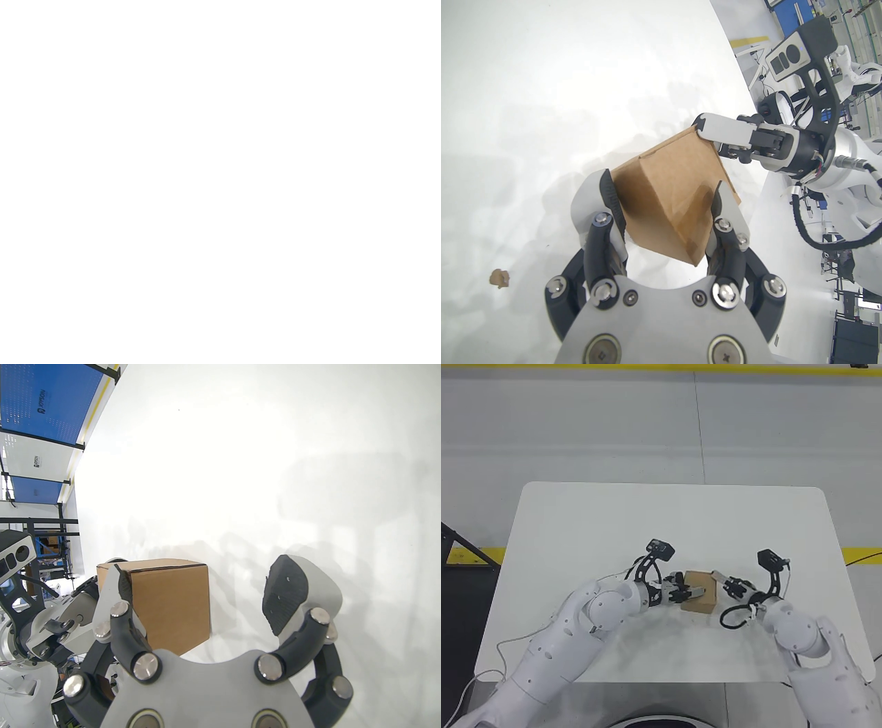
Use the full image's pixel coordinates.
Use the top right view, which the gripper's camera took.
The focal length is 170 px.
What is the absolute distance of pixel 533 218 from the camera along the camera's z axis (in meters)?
0.119

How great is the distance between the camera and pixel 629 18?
0.661 feet

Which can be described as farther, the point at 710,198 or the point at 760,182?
the point at 760,182

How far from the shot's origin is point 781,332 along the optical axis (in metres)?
2.238

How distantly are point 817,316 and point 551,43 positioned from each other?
5.385 meters

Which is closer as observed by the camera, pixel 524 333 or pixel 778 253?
pixel 524 333

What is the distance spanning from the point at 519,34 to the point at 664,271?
26.3 centimetres

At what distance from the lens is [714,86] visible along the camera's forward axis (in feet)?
1.049

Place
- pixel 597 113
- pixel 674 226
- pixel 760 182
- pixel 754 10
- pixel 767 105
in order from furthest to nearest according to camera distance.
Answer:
1. pixel 754 10
2. pixel 767 105
3. pixel 760 182
4. pixel 597 113
5. pixel 674 226

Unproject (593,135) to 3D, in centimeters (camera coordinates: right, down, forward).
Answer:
(-6.9, -4.4, 15.6)

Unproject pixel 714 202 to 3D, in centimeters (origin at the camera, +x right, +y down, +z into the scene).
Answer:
(3.3, 1.4, 11.3)

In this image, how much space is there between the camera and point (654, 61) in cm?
22.2

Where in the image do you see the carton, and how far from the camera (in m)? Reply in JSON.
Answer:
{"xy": [678, 161], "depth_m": 0.113}

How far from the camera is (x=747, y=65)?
2.118 metres

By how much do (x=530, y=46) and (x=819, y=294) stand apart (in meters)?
5.541

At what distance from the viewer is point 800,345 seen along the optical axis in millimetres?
2506

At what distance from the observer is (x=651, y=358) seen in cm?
4.3

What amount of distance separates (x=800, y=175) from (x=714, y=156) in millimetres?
114
